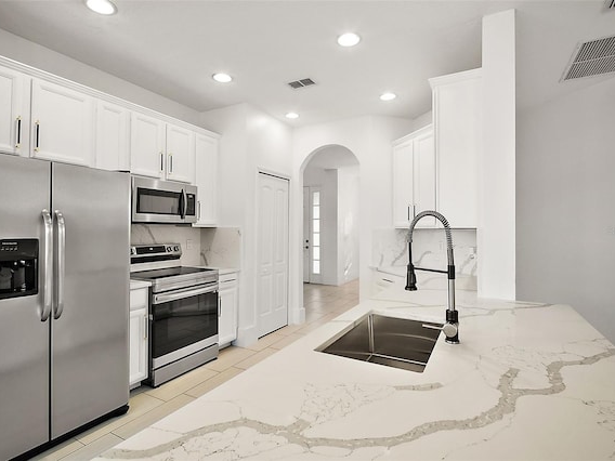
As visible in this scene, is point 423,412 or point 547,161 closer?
point 423,412

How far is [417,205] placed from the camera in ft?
12.1

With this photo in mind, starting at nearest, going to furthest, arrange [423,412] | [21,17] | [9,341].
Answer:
[423,412]
[9,341]
[21,17]

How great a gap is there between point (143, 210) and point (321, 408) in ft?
8.71

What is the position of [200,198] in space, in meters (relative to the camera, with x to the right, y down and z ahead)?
(-1.14, -0.34, 3.65)

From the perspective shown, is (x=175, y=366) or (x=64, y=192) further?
(x=175, y=366)

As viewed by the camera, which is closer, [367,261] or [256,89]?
[256,89]

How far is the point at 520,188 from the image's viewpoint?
3.75 m

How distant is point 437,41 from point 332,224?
5641mm

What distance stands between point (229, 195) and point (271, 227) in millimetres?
710

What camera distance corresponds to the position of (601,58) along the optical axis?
2.75 meters

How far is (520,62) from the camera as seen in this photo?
9.06 feet

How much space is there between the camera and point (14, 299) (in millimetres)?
1810

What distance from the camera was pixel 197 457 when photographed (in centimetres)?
63

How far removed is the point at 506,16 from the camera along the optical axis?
2168 mm

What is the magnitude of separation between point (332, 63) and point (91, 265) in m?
2.40

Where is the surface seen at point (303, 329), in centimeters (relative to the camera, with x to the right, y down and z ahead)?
(-5, 131, 453)

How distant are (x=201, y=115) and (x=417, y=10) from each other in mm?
2728

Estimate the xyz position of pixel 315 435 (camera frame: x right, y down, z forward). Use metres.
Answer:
(0.02, 0.42, 0.71)

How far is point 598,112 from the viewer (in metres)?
3.25

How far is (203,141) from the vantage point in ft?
12.1

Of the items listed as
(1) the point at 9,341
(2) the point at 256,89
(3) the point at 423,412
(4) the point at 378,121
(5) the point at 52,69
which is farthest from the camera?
(4) the point at 378,121

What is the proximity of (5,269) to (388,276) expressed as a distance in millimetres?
3162
